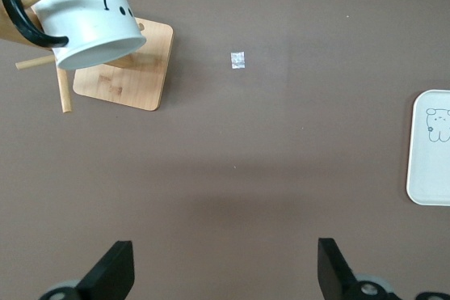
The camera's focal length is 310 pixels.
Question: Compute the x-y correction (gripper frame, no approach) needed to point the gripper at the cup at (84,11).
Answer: left 14.3 centimetres, then up 15.9 centimetres

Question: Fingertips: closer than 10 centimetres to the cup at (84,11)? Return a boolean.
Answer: false

